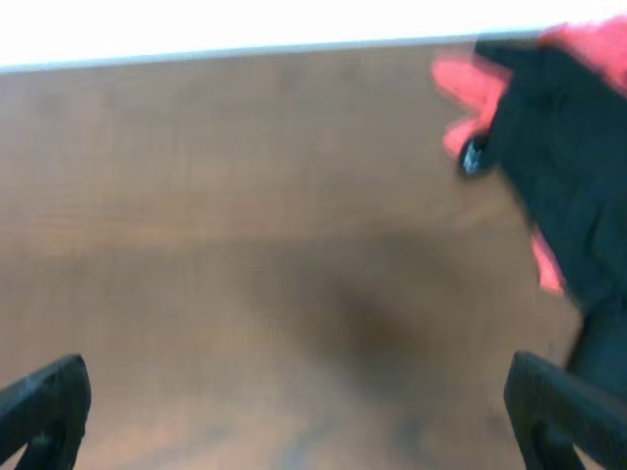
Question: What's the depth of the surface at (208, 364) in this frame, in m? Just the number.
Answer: 0.364

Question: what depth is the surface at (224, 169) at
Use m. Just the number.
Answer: 0.490

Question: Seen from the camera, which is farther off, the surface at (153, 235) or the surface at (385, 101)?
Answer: surface at (385, 101)

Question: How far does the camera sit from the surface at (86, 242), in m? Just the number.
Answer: 0.433

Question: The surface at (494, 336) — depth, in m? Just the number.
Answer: 0.381

